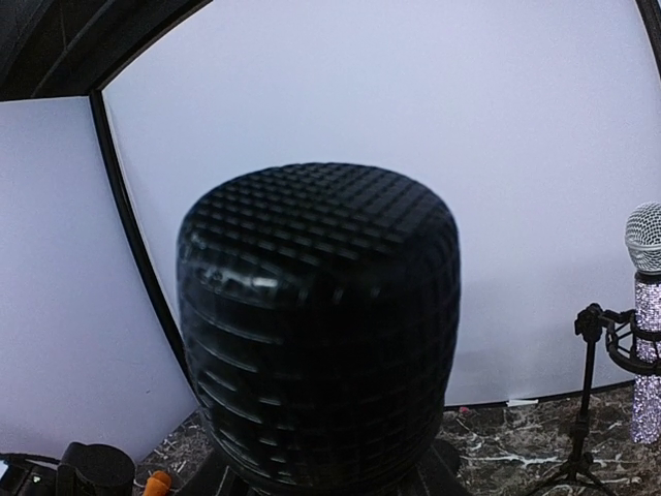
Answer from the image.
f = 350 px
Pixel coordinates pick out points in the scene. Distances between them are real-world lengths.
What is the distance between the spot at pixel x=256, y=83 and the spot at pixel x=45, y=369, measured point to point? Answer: 756 mm
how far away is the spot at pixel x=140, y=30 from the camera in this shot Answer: 1986 mm
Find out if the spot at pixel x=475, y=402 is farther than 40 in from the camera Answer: Nope
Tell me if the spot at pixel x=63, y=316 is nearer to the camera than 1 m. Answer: Yep
